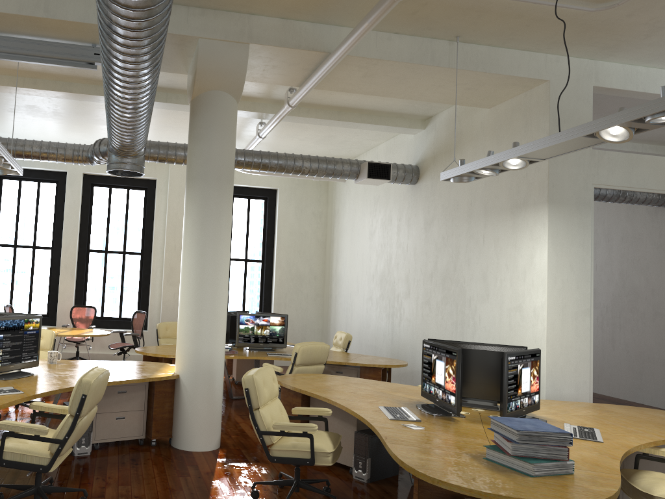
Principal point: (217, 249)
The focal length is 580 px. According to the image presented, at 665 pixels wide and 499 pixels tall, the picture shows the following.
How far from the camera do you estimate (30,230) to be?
17.9 metres

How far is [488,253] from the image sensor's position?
7.26m

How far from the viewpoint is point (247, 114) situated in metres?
8.70

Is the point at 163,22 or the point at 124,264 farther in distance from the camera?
the point at 124,264

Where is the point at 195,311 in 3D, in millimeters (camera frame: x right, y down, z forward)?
(-222, 634, 5892)

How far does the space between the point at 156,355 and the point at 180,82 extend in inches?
146

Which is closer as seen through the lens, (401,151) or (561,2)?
(561,2)

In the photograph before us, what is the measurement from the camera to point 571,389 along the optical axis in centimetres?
622

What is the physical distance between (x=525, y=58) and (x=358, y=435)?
4491 mm

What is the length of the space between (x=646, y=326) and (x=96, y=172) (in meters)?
10.8

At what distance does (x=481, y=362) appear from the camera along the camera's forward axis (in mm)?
5022

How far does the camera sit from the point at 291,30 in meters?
5.91

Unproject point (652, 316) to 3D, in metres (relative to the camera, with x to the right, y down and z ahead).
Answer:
(7.63, 1.18, 10.09)

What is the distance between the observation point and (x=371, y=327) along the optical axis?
10494 mm

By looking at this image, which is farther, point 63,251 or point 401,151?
point 63,251

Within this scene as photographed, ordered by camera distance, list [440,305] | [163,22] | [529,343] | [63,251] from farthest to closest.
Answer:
[63,251] → [440,305] → [529,343] → [163,22]

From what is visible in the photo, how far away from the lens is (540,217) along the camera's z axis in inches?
252

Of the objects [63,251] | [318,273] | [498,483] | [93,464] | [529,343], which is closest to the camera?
[498,483]

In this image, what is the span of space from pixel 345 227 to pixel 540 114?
224 inches

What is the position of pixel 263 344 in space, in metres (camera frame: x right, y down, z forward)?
(0.69, 1.43, 8.70)

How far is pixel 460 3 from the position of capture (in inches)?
213

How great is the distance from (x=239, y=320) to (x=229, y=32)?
4.31m

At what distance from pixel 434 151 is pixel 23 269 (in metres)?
13.1
